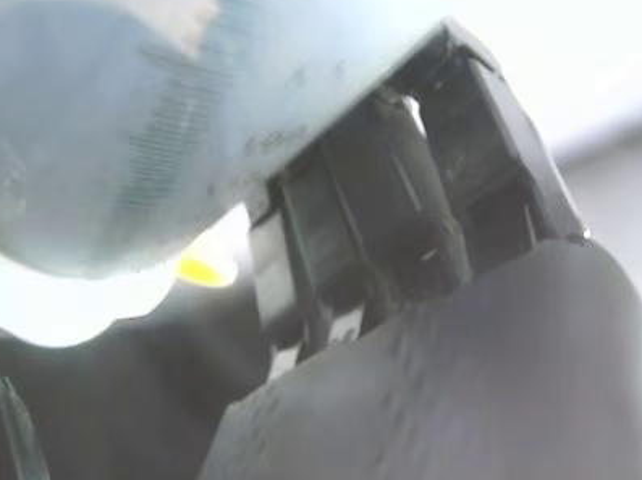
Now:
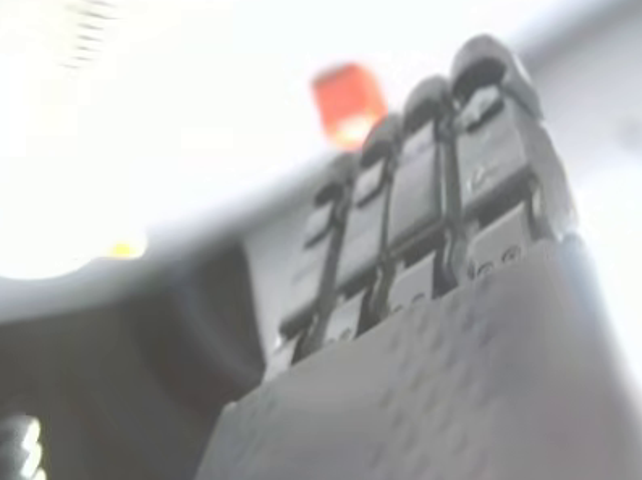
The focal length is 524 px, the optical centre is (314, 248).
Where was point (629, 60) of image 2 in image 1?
out of view
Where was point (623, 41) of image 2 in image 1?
out of view
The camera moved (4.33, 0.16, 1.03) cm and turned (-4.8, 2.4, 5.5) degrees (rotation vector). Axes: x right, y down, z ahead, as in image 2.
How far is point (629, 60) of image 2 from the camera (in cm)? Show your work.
In image 1: out of view, so can't triangulate
Estimated depth ≈ 27.8 cm
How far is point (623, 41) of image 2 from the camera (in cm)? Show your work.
In image 1: out of view, so can't triangulate
Estimated depth ≈ 27.9 cm
